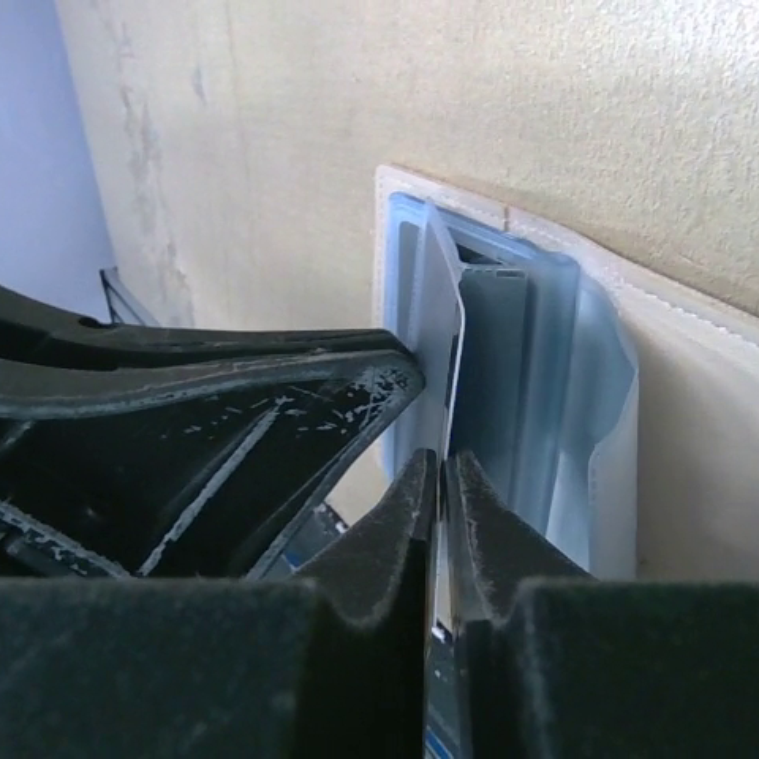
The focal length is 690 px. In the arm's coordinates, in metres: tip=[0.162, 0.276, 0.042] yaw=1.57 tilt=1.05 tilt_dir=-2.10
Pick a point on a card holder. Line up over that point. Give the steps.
Card holder: pixel (747, 427)
Going straight down, the gripper lands at: (525, 431)
Offset right in the picture ≈ 0.049 m
Offset up in the picture ≈ 0.020 m
Picture right, in the arm's axes = (cos(yaw), sin(yaw)) = (cos(1.57), sin(1.57)) = (0.001, 1.000)
Picture up, in the arm's axes = (-sin(yaw), cos(yaw)) = (-1.000, 0.001)
Move = offset right * picture right + offset up * picture up = 0.049 * (0.001, 1.000) + 0.020 * (-1.000, 0.001) = (-0.020, 0.049) m
Target = tip + move = (0.162, 0.276) + (-0.020, 0.049) = (0.142, 0.325) m
Length of the move = sqrt((-0.020)^2 + 0.049^2) = 0.053 m
Lined up before moving (within 0.02 m)? 0.053 >= 0.02, so no
